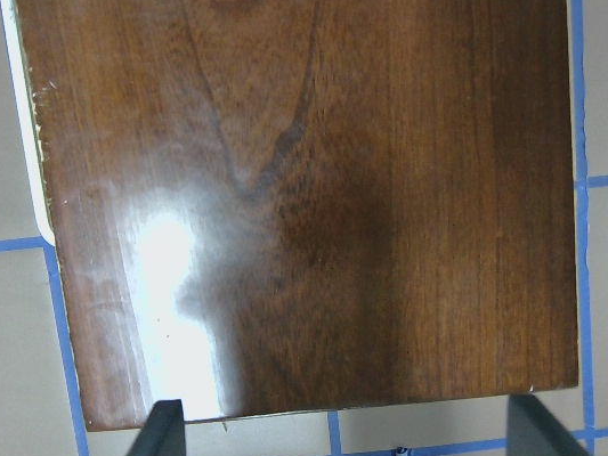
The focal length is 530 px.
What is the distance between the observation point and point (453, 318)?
27.1 cm

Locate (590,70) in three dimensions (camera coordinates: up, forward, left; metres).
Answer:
(0.139, 0.464, -0.252)

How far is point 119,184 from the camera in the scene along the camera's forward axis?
259mm

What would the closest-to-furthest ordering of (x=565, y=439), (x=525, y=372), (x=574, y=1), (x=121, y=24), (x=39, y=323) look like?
(x=565, y=439) < (x=121, y=24) < (x=525, y=372) < (x=574, y=1) < (x=39, y=323)

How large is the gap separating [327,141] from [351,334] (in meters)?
0.099

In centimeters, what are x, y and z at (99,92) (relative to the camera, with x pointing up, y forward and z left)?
(6.5, 25.3, 9.8)

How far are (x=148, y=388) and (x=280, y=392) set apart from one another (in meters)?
0.068

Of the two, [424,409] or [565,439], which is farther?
[424,409]

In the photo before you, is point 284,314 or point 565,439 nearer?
point 565,439

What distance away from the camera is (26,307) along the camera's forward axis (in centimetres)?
49.2

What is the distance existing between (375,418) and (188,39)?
39.7 centimetres

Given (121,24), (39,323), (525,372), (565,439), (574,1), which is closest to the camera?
(565,439)

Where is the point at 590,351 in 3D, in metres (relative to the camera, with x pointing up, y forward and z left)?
(-0.117, 0.502, -0.270)

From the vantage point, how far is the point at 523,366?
27.6 centimetres

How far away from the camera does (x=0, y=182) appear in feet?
1.556

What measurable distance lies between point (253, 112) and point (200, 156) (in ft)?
0.112

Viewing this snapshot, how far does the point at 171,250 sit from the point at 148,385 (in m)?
0.073

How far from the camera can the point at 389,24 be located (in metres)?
0.248

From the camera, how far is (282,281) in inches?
10.54

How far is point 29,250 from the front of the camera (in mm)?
484

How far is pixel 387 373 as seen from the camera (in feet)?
0.905

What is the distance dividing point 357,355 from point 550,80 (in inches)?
6.49
